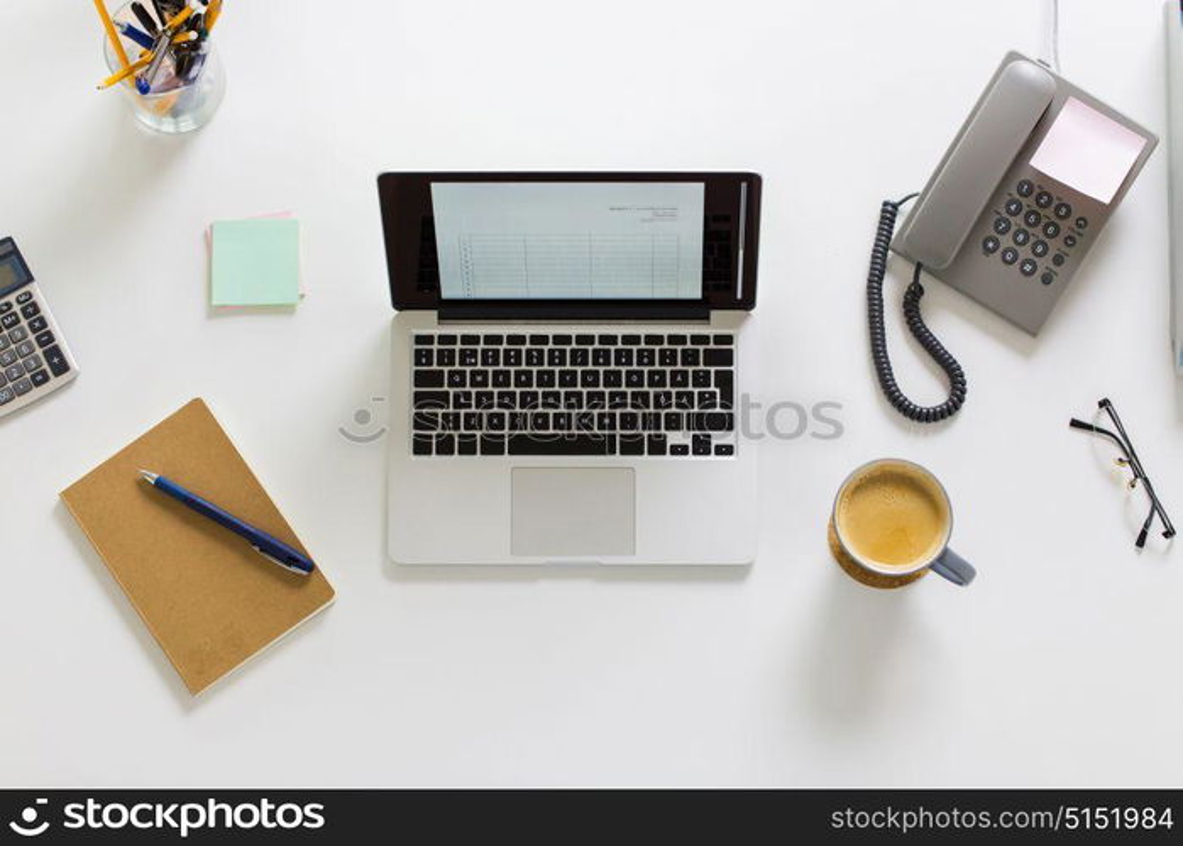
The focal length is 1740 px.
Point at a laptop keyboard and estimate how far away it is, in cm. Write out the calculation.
Location: (574, 396)
Edge pixels: (415, 393), (733, 396)
Span in the image = √((733 - 415)² + (396 - 393)²) = 318 px
Physical span ≈ 26.4 cm
Distance from the camera = focal length · physical span / span in the image = 1740 · 26.4 / 318 = 144.5 cm
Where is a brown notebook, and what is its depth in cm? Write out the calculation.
Location: (193, 549)
Edge pixels: (132, 444), (254, 653)
Span in the image = √((254 - 132)² + (653 - 444)²) = 242 px
Physical span ≈ 20.2 cm
Distance from the camera = focal length · physical span / span in the image = 1740 · 20.2 / 242 = 145.2 cm
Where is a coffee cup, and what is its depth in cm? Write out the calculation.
Location: (894, 527)
Edge pixels: (841, 484), (967, 584)
Span in the image = √((967 - 841)² + (584 - 484)²) = 161 px
Physical span ≈ 12.9 cm
Distance from the camera = focal length · physical span / span in the image = 1740 · 12.9 / 161 = 139.4 cm
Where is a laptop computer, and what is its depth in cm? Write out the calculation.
Location: (571, 366)
Edge pixels: (567, 173), (574, 562)
Span in the image = √((574 - 567)² + (562 - 173)²) = 389 px
Physical span ≈ 32.3 cm
Distance from the camera = focal length · physical span / span in the image = 1740 · 32.3 / 389 = 144.5 cm
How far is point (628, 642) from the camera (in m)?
1.45
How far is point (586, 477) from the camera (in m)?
1.45
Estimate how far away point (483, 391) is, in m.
1.45
